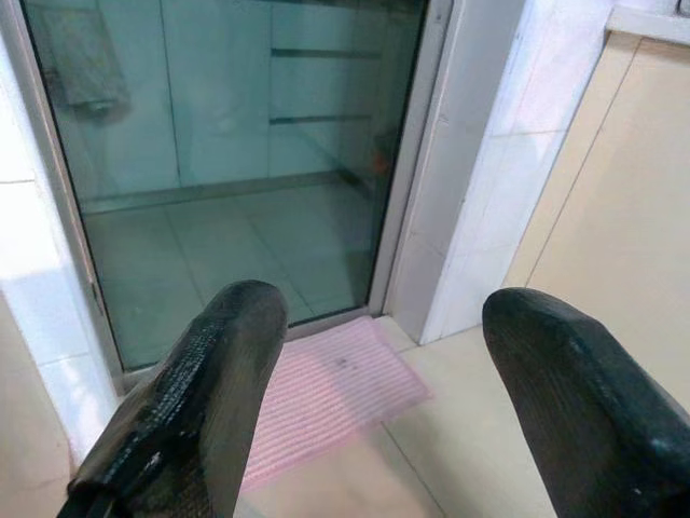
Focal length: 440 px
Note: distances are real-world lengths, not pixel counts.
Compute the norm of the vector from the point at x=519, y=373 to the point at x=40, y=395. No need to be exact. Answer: 669 millimetres
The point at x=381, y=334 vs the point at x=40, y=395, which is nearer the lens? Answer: the point at x=40, y=395
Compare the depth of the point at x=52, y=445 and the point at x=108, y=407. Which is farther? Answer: the point at x=108, y=407
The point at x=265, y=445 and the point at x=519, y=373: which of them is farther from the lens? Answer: the point at x=265, y=445
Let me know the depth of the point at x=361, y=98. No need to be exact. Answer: 827 millimetres
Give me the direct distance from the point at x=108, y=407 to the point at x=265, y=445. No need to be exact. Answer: 284 millimetres
